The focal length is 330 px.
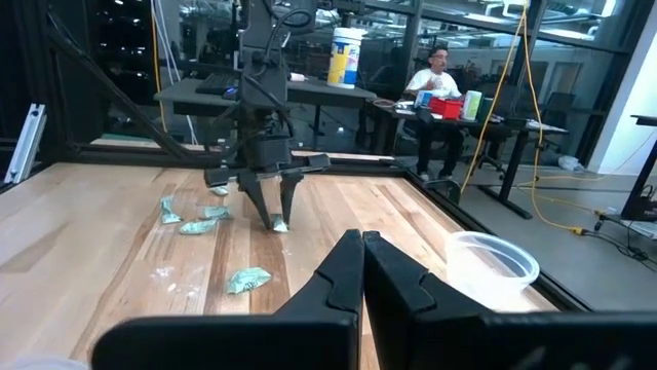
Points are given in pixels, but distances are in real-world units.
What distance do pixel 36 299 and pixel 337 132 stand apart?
317.5 centimetres

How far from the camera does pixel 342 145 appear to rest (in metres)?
3.404

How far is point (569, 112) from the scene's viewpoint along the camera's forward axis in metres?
3.830

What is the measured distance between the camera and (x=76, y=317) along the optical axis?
0.990 ft

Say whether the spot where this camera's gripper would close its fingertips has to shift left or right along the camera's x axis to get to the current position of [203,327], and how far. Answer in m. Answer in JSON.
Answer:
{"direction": "left", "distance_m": 0.024}

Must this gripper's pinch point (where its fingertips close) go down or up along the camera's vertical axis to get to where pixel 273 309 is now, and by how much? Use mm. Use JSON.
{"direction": "down", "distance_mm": 110}

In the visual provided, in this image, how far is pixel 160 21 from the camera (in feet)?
9.948

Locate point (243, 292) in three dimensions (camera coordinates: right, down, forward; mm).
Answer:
(-99, 116, 364)

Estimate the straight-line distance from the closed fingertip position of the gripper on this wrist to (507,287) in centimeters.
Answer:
31.6

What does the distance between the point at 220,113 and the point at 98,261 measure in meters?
0.886

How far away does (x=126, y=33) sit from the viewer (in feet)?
9.816

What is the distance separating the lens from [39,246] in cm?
39.0

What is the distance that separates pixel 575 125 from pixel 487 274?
449.5 centimetres

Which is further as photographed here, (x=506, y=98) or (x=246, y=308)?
(x=506, y=98)

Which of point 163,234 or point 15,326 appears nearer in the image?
point 15,326

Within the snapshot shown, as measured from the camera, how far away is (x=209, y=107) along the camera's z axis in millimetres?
1173

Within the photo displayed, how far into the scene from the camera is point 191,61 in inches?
124.38

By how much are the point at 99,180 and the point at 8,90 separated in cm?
24.4

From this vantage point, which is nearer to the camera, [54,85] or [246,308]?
[246,308]

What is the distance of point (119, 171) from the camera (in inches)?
24.91

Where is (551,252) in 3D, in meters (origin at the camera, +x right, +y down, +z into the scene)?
(1.539, 0.469, 2.341)

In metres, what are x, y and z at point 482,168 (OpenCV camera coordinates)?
(1.712, -0.207, 3.830)

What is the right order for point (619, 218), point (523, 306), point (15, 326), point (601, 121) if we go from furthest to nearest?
point (601, 121)
point (619, 218)
point (523, 306)
point (15, 326)

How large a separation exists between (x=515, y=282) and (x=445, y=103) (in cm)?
230.1

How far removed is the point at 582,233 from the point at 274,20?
3.153 metres

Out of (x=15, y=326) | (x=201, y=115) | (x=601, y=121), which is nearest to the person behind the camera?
(x=15, y=326)

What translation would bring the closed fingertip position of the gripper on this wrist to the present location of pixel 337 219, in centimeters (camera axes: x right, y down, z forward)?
(-0.6, 3.7, 44.8)
